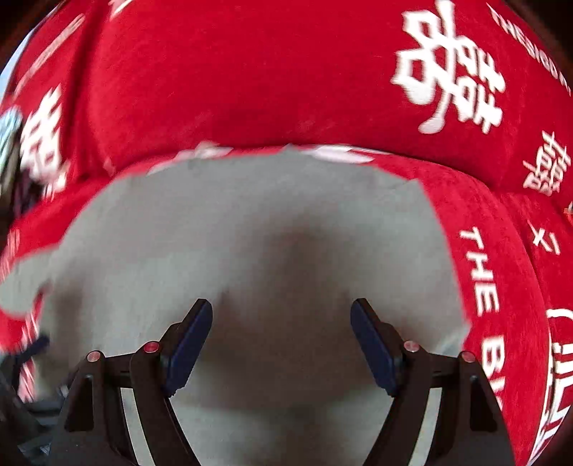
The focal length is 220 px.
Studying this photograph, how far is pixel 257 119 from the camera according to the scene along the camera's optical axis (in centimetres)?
23.7

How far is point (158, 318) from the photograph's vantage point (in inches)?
5.34

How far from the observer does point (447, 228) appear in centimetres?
17.5

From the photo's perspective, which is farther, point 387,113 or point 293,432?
point 387,113

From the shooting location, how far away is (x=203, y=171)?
0.25m

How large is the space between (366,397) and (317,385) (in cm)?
3.0

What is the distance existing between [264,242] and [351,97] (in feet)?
0.61

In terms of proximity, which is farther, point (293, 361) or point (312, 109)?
point (312, 109)

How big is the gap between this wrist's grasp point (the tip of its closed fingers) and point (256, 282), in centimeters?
2.9

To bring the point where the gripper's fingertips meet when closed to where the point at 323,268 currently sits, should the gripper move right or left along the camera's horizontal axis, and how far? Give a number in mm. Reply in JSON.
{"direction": "right", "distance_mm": 29}

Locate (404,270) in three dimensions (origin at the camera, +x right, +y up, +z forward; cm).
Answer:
(9.1, -1.9, 14.3)

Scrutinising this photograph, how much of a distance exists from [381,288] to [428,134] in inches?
8.59

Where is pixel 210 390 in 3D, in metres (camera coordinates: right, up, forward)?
(-0.043, -0.088, 0.106)

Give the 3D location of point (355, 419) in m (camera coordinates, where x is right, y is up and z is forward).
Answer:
(0.042, -0.098, 0.090)

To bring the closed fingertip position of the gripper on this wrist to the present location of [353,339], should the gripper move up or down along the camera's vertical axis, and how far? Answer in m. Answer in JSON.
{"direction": "down", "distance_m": 0.021}

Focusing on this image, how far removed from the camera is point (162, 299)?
145mm

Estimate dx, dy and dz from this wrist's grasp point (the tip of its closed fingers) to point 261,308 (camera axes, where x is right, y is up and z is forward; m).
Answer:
(-0.014, -0.004, 0.008)

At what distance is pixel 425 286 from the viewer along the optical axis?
13.3cm

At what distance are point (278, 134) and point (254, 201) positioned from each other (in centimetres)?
11.7

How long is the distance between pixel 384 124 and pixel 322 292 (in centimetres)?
21.5

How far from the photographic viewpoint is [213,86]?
20.0cm

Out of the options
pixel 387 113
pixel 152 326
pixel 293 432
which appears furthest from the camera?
pixel 387 113

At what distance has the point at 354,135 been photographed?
24.3cm

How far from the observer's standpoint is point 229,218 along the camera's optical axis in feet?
0.62

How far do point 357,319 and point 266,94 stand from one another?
239mm

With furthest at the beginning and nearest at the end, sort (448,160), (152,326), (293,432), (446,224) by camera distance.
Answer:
(448,160) > (446,224) > (152,326) > (293,432)

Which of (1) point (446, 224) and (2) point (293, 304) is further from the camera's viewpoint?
(1) point (446, 224)
